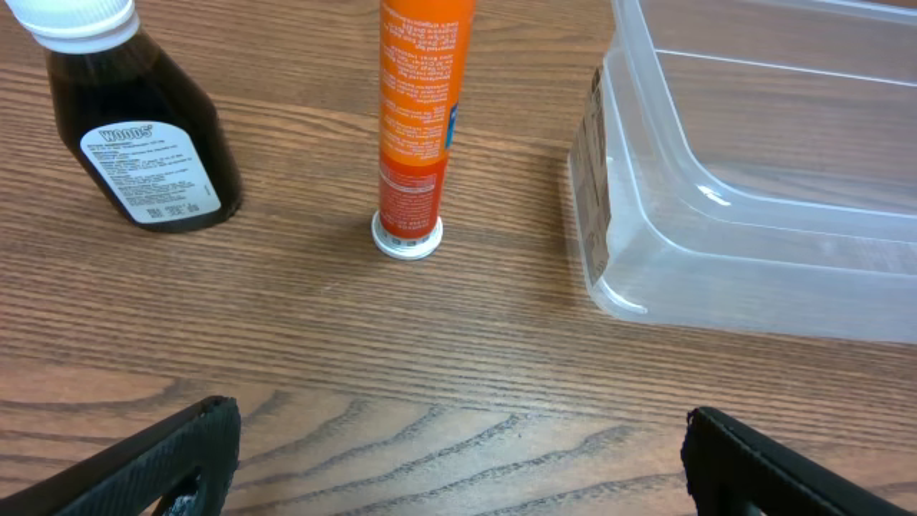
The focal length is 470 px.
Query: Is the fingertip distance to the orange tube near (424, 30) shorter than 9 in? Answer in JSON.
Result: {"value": true}
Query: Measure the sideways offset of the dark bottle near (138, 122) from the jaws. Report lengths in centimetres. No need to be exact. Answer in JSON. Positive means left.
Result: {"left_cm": 11}
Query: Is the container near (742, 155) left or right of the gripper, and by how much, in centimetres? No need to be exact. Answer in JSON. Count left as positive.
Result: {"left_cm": -18}
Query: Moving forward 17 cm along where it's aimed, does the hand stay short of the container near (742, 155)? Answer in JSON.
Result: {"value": true}
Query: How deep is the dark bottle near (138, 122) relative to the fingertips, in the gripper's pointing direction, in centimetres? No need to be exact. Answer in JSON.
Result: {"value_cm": 9}
